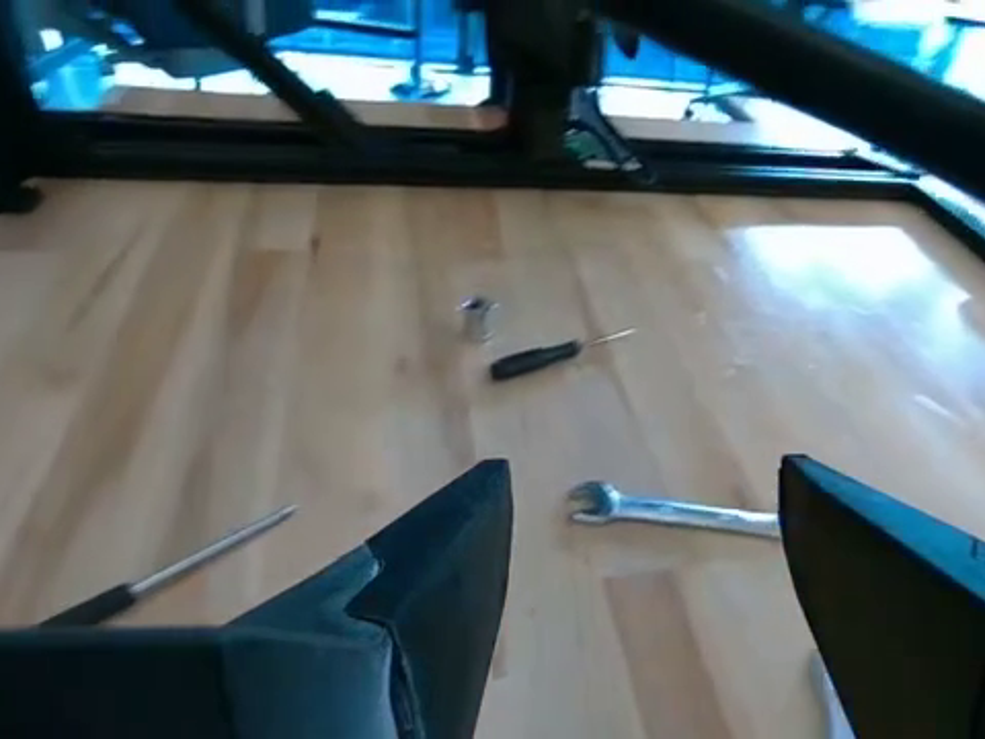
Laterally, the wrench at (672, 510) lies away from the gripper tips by 0.028 meters right.
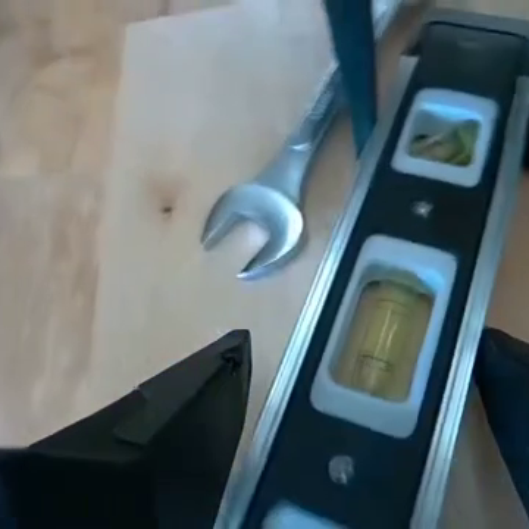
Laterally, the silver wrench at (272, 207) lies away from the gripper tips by 0.026 meters left.
